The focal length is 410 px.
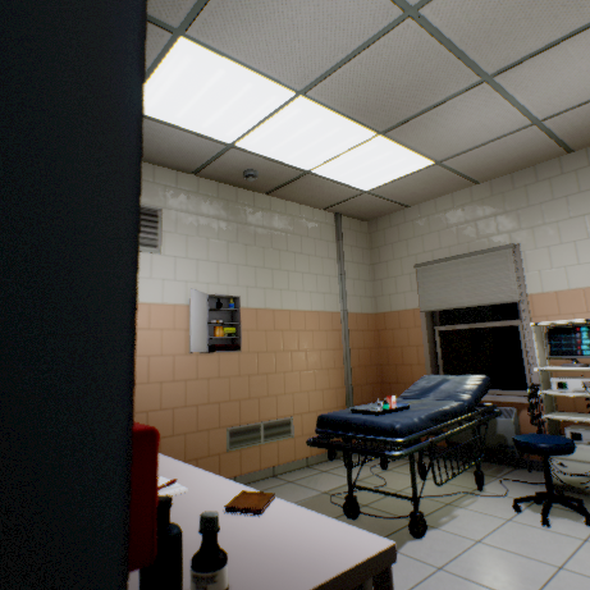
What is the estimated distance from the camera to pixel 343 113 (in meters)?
3.37

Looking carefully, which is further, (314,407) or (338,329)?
(338,329)

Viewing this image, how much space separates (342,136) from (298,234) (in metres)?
1.81

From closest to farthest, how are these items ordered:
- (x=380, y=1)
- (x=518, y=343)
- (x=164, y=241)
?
(x=380, y=1), (x=164, y=241), (x=518, y=343)

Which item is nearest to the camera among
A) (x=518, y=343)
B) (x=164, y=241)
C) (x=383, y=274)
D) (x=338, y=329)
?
(x=164, y=241)

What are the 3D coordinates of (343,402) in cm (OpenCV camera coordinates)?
(65, 141, 552)

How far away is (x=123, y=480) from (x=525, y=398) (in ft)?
16.2

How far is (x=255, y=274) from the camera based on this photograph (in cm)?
484

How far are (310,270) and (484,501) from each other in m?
3.11

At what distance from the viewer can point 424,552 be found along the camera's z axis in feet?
9.22

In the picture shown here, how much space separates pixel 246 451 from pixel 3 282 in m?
4.43

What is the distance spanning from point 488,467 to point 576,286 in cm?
217

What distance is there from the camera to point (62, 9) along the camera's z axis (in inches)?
16.6

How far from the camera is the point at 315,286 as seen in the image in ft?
17.9

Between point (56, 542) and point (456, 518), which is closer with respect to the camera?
point (56, 542)

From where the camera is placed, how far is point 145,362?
12.7ft

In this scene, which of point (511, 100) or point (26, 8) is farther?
point (511, 100)

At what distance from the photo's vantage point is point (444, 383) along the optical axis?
4.37 m

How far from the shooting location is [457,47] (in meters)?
2.68

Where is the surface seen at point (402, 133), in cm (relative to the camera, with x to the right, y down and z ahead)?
(101, -152, 375)

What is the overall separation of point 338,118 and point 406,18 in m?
1.10

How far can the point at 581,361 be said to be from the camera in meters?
4.19

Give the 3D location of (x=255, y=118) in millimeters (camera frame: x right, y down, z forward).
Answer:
(-336, -1508, 3397)
